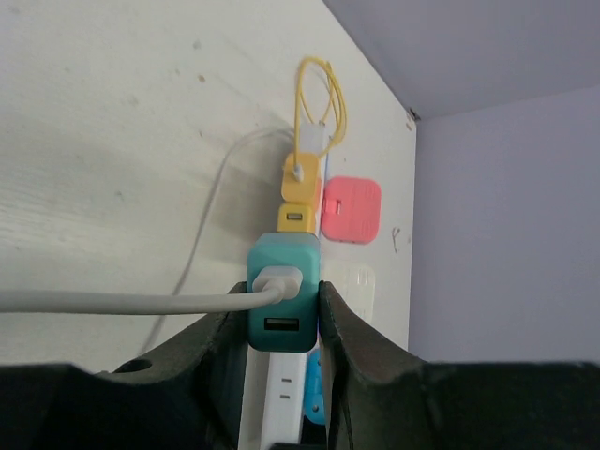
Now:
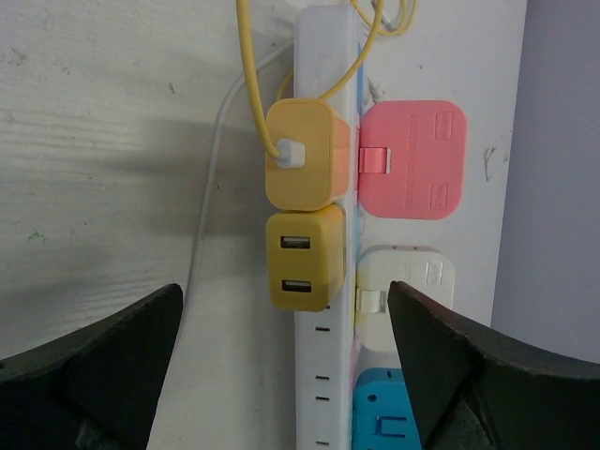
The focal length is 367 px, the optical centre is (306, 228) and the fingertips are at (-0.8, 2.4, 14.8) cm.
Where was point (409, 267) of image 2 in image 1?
[348, 270]
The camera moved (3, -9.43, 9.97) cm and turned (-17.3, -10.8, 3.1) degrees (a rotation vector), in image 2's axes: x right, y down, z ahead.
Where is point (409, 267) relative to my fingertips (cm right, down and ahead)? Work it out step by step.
Match in image 1: (348, 270)
Lens distortion: small
With the camera's turn undone = (348, 270) rotated by (17.3, 10.8, -3.1) degrees = (421, 153)
Disparity in y = 153 − 267 = -114 px
Pixels from centre = 153 − 228 = -75 px
Depth = (focal length × move down − pixels from centre × move ahead) ÷ disparity = (367 × (-9.43) − (-75) × 9.97) ÷ (-114) = (-3460.81 − (-747.75)) ÷ (-114) = -2713.06 ÷ (-114) = 23.8 cm
Right of the camera = (x − centre x) × depth ÷ focal length = (409 − 306) × 23.8 ÷ 367 = 6.7 cm
Down from the camera = (y − centre y) × depth ÷ focal length = (267 − 228) × 23.8 ÷ 367 = 2.5 cm
From the fingertips = (right, down, depth) − fingertips = (6.7, 2.5, 23.8) − (-0.8, 2.4, 14.8) = (7.5, 0.1, 9.0) cm
Would closing now pinch that exact spot? no
